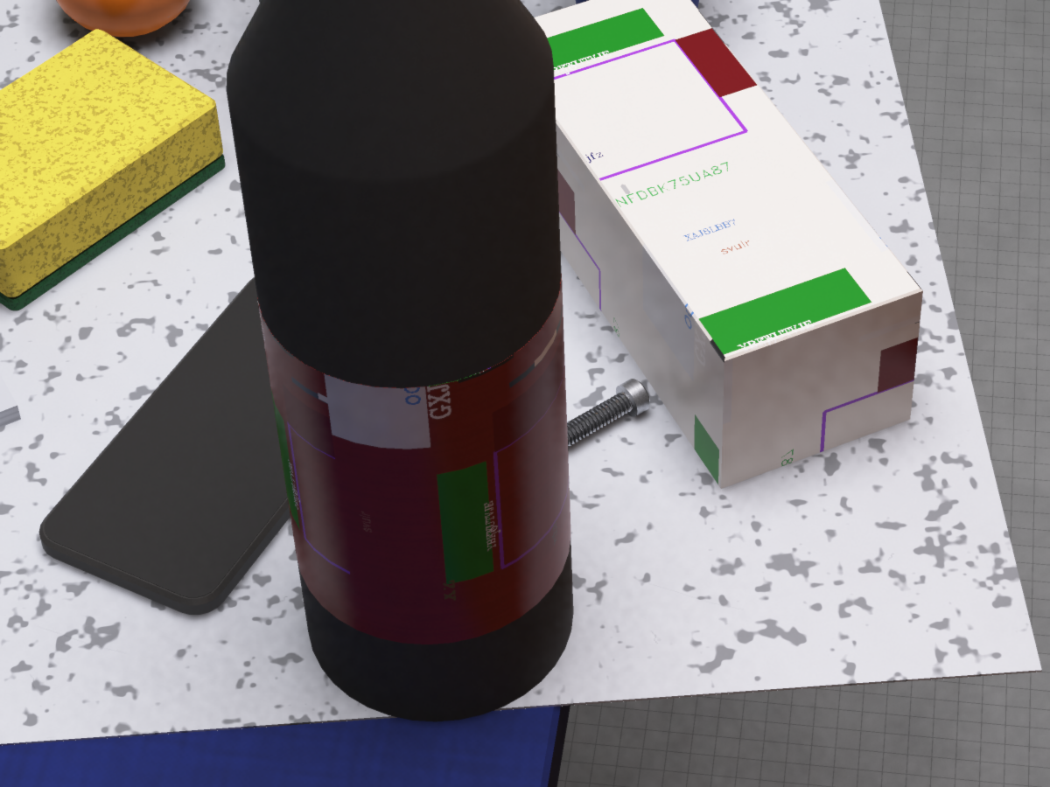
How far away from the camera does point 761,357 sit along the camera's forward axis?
884 mm

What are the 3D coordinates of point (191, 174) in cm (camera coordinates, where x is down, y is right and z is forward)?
(-8.4, -12.8, 103.2)

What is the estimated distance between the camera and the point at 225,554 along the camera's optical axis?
0.901 m

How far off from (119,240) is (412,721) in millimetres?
255

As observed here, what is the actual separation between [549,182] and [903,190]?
0.323m

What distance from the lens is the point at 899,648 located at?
0.874m

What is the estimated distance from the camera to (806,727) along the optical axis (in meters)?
1.825

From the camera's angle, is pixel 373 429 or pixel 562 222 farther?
pixel 562 222

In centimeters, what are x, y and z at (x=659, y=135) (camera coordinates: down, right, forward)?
(-9.1, 4.8, 95.3)

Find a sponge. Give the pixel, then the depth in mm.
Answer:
[93, 158], 1001 mm

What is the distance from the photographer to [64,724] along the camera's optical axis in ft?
2.838

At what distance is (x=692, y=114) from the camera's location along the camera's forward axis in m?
0.961

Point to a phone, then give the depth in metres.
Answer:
(185,477), 0.925 metres

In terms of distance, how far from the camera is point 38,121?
1017 millimetres

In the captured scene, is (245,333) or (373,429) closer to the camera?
(373,429)

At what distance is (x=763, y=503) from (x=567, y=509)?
104 millimetres

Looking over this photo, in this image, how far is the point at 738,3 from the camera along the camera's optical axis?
3.628 feet

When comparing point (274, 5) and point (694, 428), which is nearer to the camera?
point (274, 5)

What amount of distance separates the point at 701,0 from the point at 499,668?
368 mm
